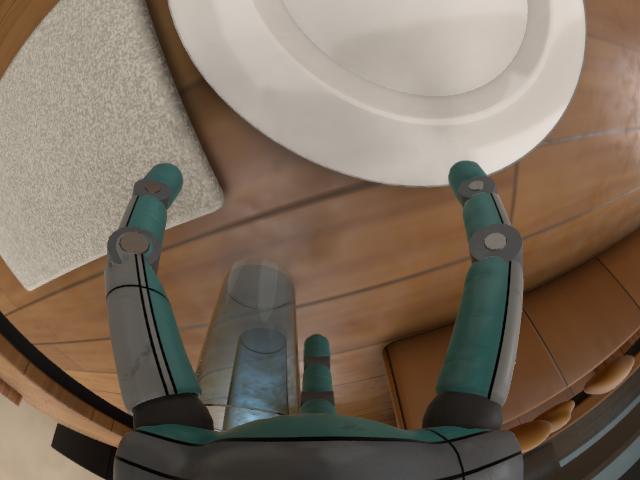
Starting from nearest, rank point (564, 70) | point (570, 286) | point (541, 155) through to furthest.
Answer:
1. point (564, 70)
2. point (541, 155)
3. point (570, 286)

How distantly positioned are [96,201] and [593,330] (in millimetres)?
511

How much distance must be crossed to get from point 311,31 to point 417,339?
30.6cm

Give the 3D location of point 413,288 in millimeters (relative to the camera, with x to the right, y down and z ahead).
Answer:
(89, 46, 240)

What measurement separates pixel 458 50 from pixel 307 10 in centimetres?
9.3

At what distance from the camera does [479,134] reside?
137mm

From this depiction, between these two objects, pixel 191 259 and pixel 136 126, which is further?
pixel 191 259

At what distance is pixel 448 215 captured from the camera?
0.19m

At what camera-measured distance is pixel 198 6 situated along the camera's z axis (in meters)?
0.09

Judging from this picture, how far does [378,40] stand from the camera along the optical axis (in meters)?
0.12

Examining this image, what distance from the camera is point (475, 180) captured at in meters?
0.09

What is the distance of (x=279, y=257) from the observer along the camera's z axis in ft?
0.68

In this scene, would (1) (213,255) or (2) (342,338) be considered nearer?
(1) (213,255)

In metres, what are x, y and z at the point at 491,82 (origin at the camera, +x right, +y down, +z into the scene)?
(0.113, -0.104, 0.127)

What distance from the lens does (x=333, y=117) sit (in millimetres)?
130

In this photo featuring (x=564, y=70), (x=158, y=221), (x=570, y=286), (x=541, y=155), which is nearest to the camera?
(x=158, y=221)

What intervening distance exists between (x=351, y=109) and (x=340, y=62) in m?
0.03

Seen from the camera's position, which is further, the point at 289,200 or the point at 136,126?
the point at 289,200

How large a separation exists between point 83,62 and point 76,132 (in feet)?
0.16

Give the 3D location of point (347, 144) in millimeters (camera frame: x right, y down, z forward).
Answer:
(15, -52, 139)

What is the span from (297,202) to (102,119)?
146mm

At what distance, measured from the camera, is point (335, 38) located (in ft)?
0.38

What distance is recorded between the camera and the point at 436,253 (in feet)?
0.71
